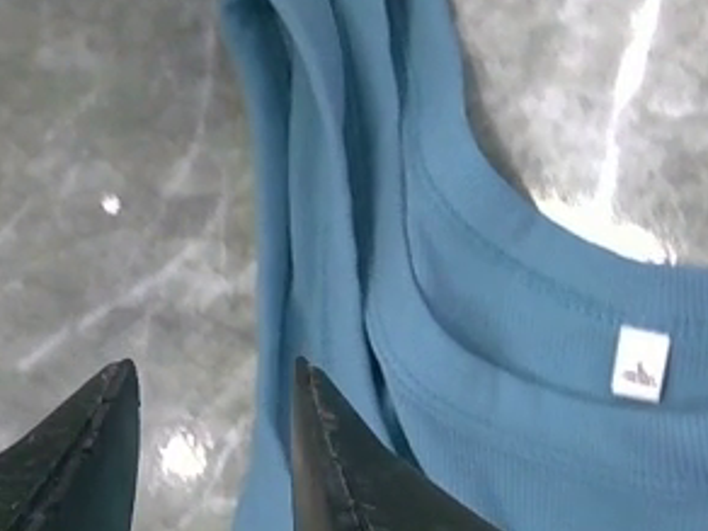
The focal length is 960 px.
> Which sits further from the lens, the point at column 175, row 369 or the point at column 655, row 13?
the point at column 175, row 369
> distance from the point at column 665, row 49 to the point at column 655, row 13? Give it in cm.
1.0 cm
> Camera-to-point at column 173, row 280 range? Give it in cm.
29.5 cm
